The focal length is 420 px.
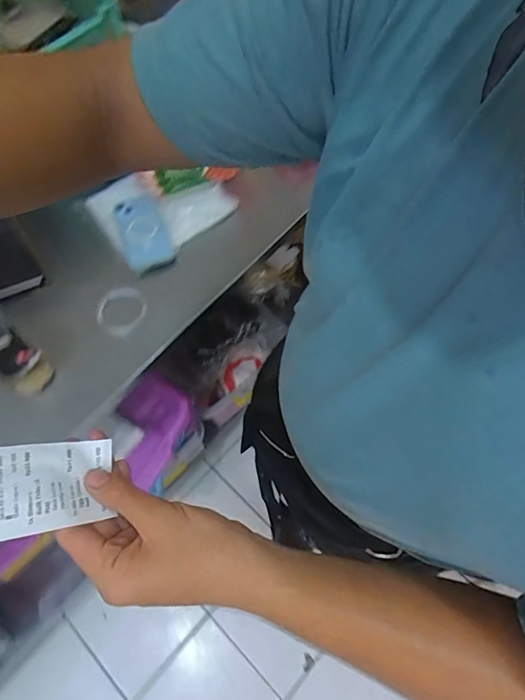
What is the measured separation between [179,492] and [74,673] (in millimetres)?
584

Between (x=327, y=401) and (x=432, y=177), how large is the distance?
0.164 meters

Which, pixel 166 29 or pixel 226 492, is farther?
pixel 226 492

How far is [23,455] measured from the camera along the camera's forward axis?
10.64 inches

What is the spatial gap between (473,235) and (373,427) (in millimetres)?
132

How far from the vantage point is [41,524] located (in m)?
0.259

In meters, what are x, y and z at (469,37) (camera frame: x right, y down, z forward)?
(0.095, -0.143, 0.193)

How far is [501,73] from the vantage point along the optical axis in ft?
0.615

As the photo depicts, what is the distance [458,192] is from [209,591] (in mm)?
267

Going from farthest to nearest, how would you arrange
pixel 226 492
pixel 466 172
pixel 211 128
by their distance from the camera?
pixel 226 492, pixel 211 128, pixel 466 172

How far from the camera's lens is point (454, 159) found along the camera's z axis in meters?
0.201

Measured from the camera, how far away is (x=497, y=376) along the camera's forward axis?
0.195m

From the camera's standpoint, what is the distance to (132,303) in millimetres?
736

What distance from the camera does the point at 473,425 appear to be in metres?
0.208

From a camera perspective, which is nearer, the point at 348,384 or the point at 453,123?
the point at 453,123

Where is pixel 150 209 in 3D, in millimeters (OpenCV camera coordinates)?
(-207, -260, 776)

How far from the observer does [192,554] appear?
0.261 metres

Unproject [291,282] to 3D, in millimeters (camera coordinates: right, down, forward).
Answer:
(94, -219, 1363)

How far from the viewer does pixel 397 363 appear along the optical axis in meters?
0.246

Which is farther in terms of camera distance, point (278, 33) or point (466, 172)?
point (278, 33)

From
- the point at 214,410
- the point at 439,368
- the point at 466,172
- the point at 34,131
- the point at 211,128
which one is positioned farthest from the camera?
the point at 214,410

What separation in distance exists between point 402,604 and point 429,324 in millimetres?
193

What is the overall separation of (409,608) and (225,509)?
3.855ft
